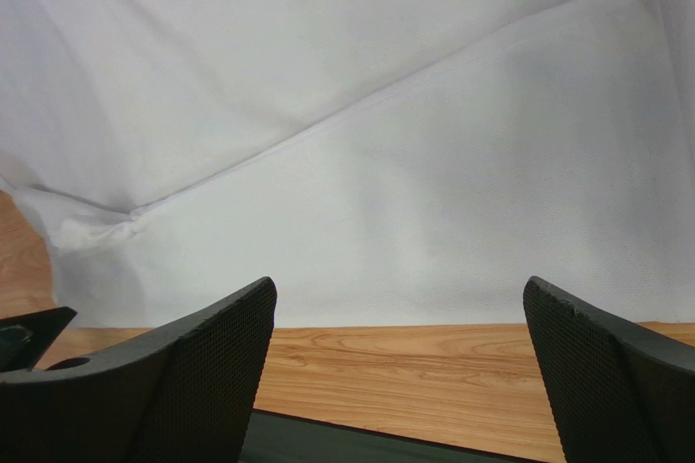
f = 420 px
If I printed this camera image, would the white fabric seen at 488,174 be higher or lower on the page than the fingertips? higher
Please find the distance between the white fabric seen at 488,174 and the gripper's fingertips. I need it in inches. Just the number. 2.8
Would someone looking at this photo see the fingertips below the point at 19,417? no
